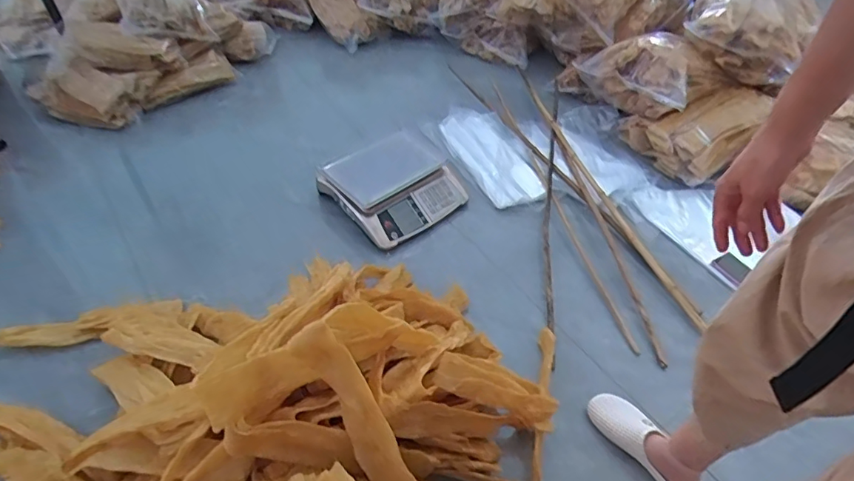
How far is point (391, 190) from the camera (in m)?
1.427
